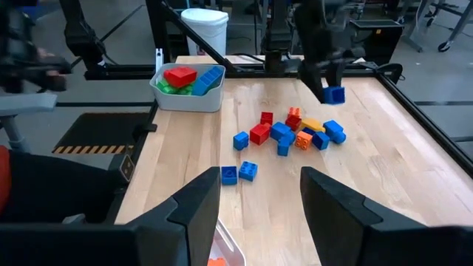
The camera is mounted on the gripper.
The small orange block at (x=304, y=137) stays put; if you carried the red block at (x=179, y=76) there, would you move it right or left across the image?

Right

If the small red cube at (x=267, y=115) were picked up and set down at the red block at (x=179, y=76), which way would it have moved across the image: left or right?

Left

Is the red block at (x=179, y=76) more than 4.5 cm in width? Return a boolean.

True

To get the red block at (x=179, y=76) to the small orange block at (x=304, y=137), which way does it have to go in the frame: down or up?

Down

